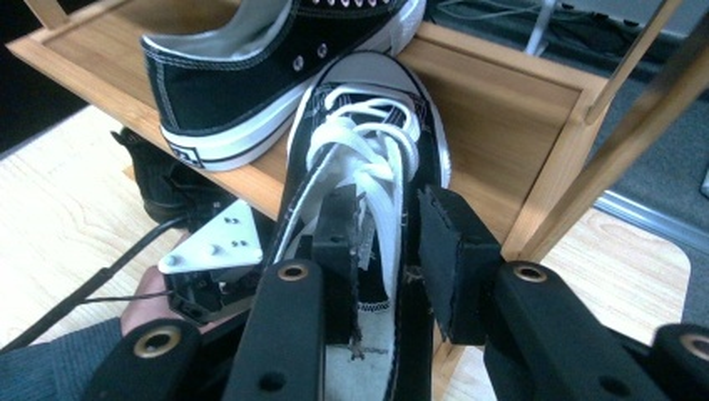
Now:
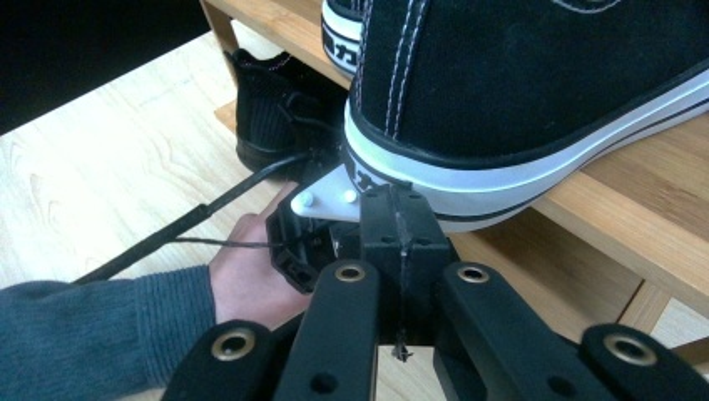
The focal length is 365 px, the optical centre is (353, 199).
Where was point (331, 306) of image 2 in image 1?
on the gripper
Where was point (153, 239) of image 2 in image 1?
[63, 305]
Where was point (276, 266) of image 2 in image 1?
[173, 309]
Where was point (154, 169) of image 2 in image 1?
[69, 233]
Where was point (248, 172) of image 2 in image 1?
[159, 224]
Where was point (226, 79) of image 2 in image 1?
hidden
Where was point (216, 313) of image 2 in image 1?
hidden
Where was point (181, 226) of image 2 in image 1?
[86, 290]
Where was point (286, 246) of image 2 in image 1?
[177, 292]
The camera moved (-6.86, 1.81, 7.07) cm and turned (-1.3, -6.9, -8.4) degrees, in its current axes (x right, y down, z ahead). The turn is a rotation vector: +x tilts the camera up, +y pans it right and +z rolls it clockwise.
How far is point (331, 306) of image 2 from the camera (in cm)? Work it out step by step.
In image 1: it moves with the camera, so can't triangulate
Estimated depth: about 6.4 cm
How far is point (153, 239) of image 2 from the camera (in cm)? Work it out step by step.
In image 1: (63, 305)
Lens distortion: small
With the camera's turn undone = (63, 305) rotated by (1.3, 6.9, 8.4) degrees = (119, 251)
Disparity in x = 119 - 153 = -34 px
Pixels from centre = 119 - 353 = -234 px
Depth = (focal length * move right - pixels from centre * move ahead) / disparity = (365 * (-6.86) - (-234) * 7.07) / (-34) = (-2503.9 - (-1654.38)) / (-34) = -849.52 / (-34) = 25.0 cm
